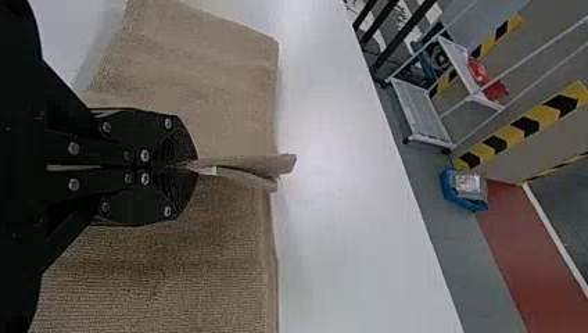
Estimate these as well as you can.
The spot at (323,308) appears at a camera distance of 26.4 cm.
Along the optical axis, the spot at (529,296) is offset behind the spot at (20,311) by 163.2 cm.
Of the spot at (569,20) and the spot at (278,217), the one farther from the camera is the spot at (569,20).
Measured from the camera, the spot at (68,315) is 18.2 cm away.
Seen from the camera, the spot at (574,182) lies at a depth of 308.9 cm.
